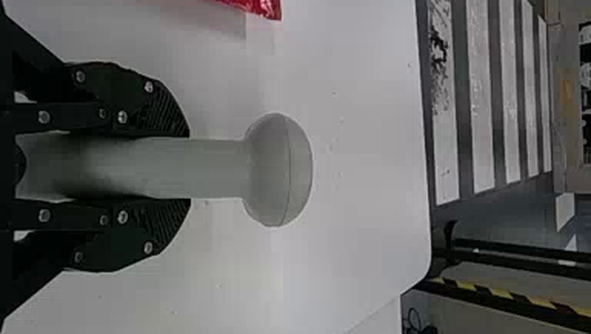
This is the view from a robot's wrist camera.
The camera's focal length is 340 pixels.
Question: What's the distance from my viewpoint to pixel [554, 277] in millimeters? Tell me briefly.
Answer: About 1993 millimeters from the camera.

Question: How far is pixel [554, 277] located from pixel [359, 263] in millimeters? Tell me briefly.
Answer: It comes to 2242 millimeters.

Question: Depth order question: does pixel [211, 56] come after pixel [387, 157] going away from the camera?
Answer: no

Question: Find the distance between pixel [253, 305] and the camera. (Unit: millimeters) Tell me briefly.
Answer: 290 millimeters, roughly.

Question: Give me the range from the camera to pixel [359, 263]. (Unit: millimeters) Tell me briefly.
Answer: Looks like 397 millimeters.

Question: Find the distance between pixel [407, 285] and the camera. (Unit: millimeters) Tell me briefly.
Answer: It's roughly 475 millimeters from the lens.

